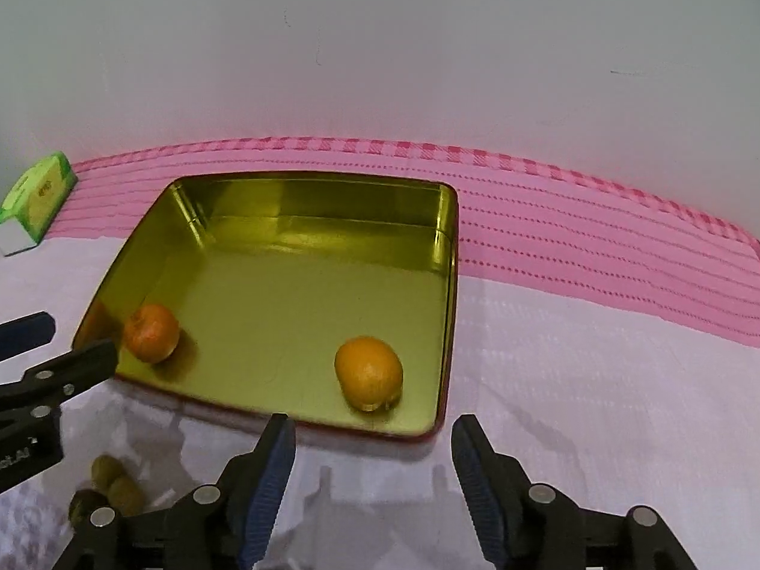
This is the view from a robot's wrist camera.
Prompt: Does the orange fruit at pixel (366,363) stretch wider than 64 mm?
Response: No

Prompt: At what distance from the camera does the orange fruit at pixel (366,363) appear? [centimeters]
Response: 19.0

